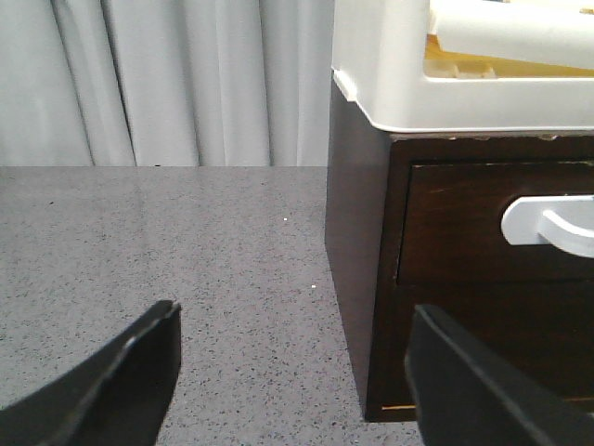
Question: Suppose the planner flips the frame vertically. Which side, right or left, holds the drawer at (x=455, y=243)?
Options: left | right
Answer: right

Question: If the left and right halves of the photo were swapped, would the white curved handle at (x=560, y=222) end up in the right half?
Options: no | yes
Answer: no

